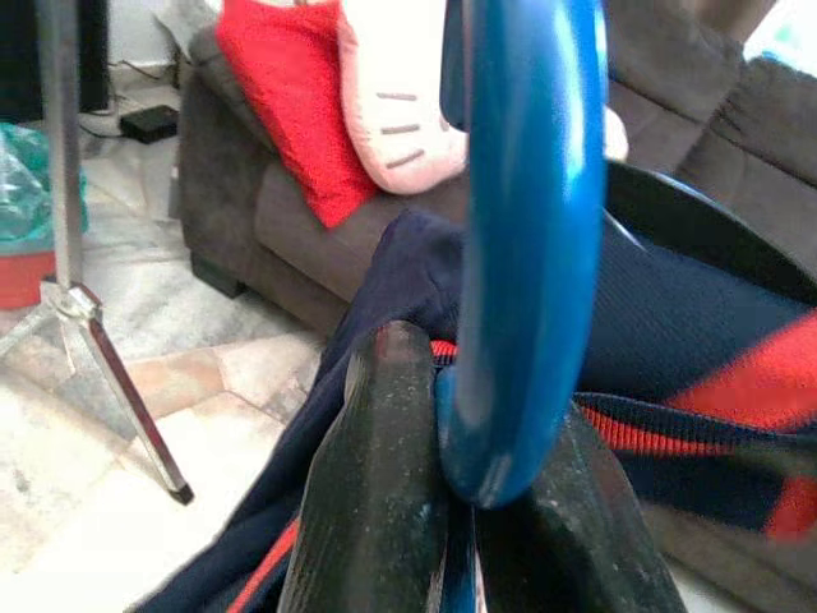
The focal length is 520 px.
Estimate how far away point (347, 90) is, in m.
0.778
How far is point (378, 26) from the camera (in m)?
0.762
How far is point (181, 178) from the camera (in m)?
0.966
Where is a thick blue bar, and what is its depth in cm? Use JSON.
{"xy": [524, 243], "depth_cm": 4.7}
